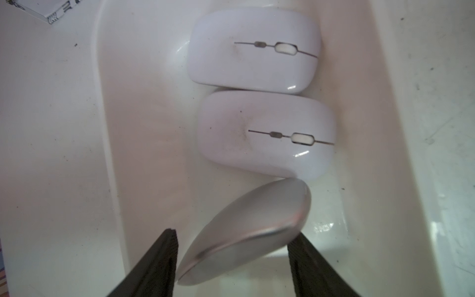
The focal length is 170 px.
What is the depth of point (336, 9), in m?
0.097
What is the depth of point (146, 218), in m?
0.120
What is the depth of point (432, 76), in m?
0.115
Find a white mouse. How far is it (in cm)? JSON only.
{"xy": [254, 47], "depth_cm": 12.0}
